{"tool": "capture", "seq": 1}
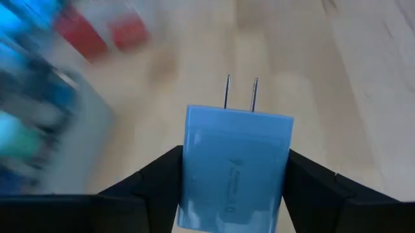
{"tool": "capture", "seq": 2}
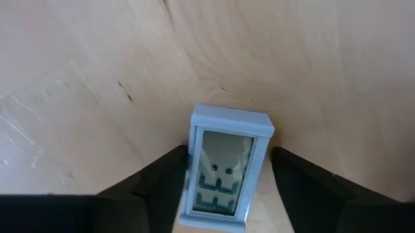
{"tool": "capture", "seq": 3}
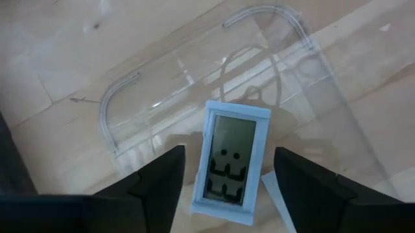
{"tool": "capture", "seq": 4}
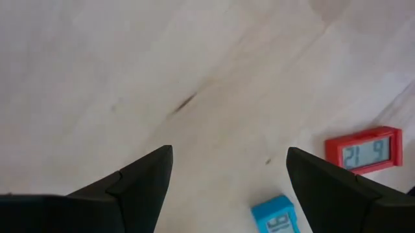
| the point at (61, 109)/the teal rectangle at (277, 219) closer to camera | point at (61, 109) |
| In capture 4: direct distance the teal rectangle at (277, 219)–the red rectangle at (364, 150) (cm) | 9.9 |
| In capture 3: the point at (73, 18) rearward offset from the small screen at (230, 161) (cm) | 2.4 |
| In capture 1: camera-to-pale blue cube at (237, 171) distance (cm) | 9.0 |
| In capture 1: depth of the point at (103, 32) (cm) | 36.9 |
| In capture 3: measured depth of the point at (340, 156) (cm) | 12.5 |
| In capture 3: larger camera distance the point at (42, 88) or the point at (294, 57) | point at (42, 88) |
